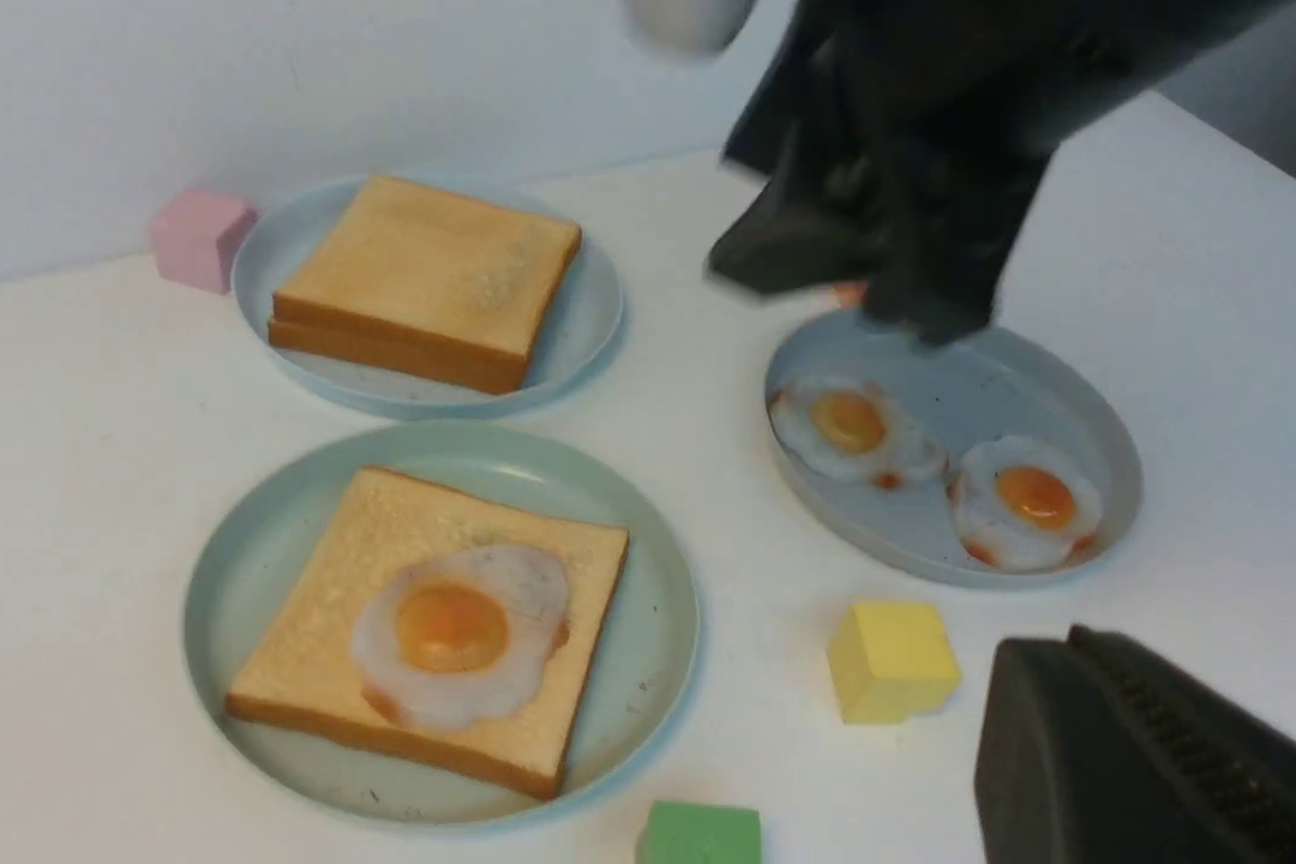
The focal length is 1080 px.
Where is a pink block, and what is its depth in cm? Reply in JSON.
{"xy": [199, 239], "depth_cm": 51.0}
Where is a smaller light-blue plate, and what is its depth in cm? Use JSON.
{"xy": [589, 287], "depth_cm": 58.4}
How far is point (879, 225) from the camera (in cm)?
25.8
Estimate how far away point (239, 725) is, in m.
0.367
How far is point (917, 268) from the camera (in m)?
0.249
